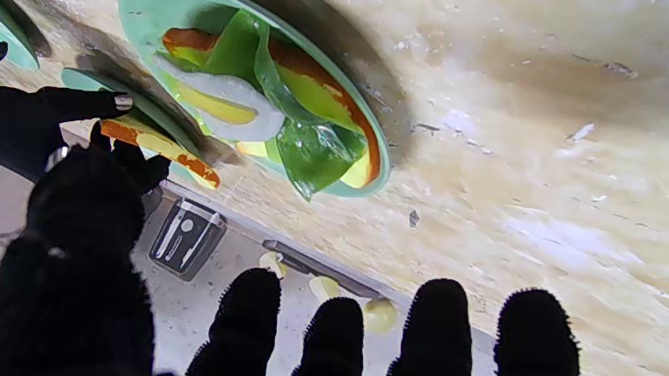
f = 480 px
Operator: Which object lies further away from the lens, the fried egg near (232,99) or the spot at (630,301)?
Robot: spot at (630,301)
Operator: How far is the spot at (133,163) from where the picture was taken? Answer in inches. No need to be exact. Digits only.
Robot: 16
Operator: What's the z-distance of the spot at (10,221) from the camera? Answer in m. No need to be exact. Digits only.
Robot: 0.77
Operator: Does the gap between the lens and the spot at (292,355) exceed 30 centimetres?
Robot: Yes.
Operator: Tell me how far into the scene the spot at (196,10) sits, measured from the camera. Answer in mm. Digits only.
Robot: 249
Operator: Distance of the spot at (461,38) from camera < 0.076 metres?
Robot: No.
